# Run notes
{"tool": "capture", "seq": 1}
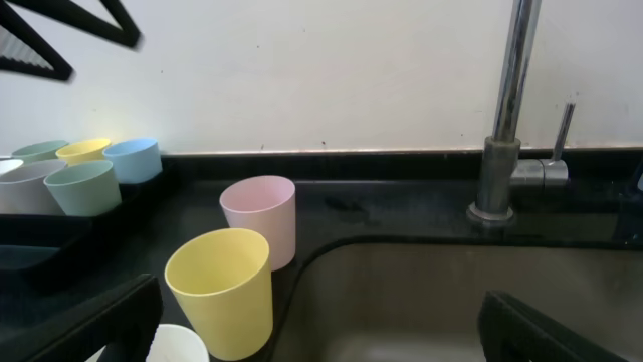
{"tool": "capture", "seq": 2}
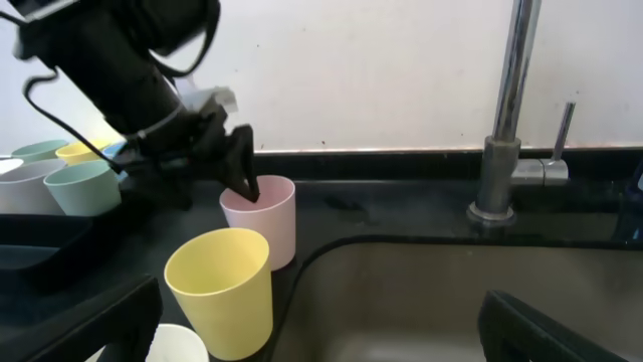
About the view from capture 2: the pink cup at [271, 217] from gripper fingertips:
8.4 inches
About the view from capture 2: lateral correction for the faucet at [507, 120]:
7.5 inches to the right
